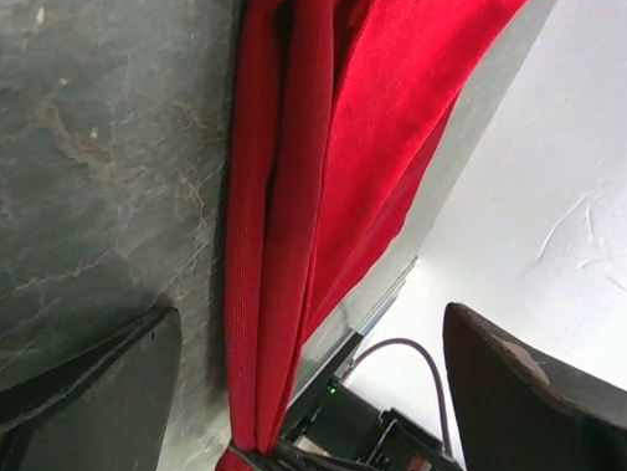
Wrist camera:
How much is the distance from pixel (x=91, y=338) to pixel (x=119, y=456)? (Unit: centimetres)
3.3 centimetres

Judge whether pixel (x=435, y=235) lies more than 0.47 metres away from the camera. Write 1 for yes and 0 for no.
1

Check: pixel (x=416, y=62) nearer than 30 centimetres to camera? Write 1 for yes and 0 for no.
1

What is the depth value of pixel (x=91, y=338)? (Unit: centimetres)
12.3 centimetres

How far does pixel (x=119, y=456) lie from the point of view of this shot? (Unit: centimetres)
9.9 centimetres

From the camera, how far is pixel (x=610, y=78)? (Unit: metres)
0.583 metres

